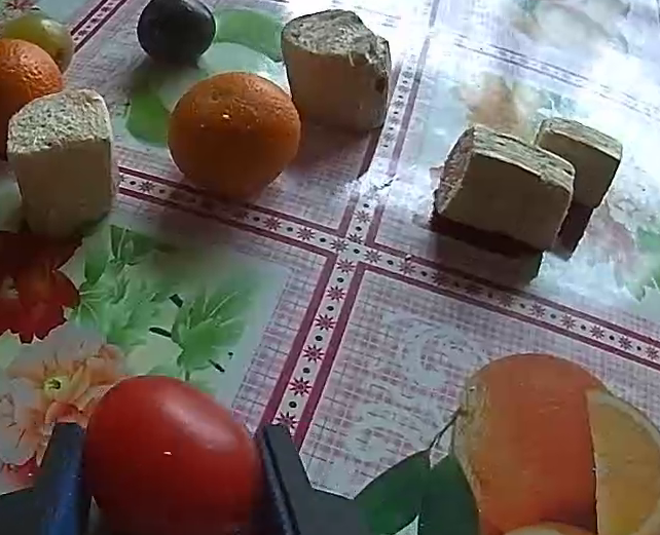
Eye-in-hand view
Camera-to-point at (469, 463) range? Measure in centimetres. A rough figure will do. Tell me briefly.
Answer:
Close to 14 cm.
Depth check: which is nearer the camera, the point at (115, 448) or the point at (254, 294)? Answer in a sentence.
Answer:
The point at (115, 448) is nearer the lens.
Depth of the point at (616, 151) from the viewer? Measure in centimetres. A rough figure will do. Answer in a sentence.
Answer:
It's 18 cm away.
Depth estimate for the point at (79, 383), please. Measure in centimetres. A rough figure will do. Tell me briefly.
Answer:
Roughly 13 cm from the viewpoint.
